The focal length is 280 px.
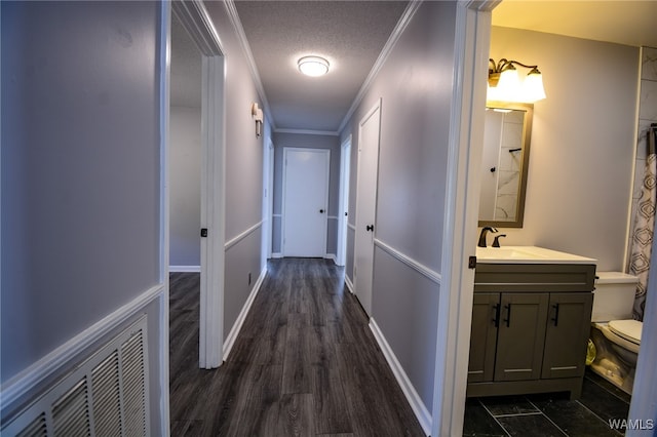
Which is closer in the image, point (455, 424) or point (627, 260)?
point (455, 424)

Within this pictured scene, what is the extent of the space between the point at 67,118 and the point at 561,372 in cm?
253

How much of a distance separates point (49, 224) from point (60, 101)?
0.27m

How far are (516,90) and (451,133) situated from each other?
106 centimetres

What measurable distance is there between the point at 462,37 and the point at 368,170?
69.7 inches

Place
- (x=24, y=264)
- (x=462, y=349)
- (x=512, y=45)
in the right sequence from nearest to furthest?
(x=24, y=264) → (x=462, y=349) → (x=512, y=45)

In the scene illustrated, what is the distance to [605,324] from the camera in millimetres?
1969

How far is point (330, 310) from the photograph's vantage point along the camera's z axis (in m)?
3.00

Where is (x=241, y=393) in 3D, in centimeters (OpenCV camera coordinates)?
(-52, 105, 168)

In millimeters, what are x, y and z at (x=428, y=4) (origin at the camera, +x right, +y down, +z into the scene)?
(575, -1229, 1609)

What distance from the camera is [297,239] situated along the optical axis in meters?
5.44

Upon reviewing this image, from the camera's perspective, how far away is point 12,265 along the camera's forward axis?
0.53m

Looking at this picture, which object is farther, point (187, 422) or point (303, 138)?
point (303, 138)

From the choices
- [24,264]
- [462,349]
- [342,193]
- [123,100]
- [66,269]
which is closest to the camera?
[24,264]

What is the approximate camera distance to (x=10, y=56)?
51 centimetres

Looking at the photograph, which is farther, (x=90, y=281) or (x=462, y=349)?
(x=462, y=349)

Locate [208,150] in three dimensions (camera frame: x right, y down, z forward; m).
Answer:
(-0.76, -0.44, 1.79)

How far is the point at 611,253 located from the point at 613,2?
174 centimetres

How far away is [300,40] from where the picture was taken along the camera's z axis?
2.26 meters

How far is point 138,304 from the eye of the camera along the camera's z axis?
36.1 inches

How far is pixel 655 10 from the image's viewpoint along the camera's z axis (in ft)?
5.70

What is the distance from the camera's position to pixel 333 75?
2.88m

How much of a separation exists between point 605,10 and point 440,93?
1375 mm
